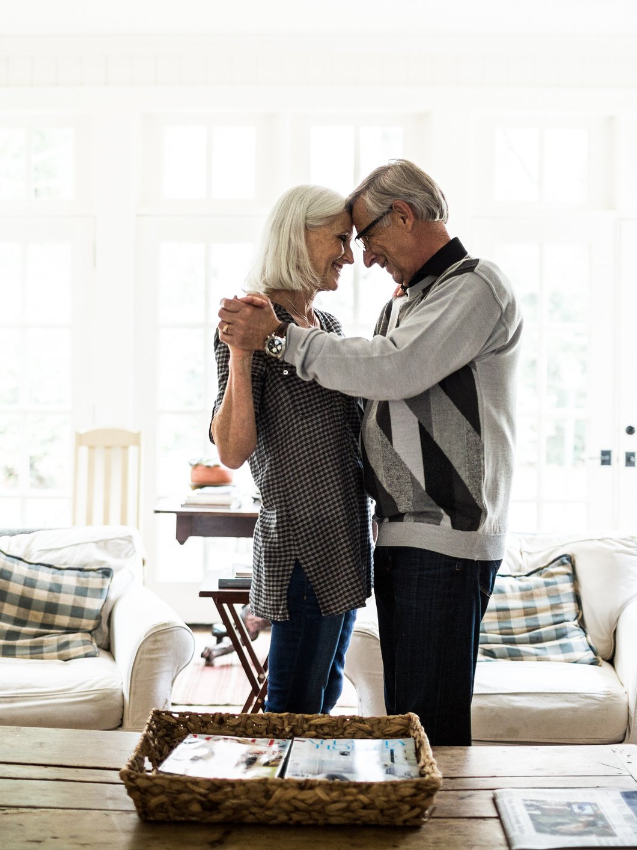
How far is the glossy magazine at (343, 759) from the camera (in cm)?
147.8
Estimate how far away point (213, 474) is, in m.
3.72
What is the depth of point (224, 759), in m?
1.50
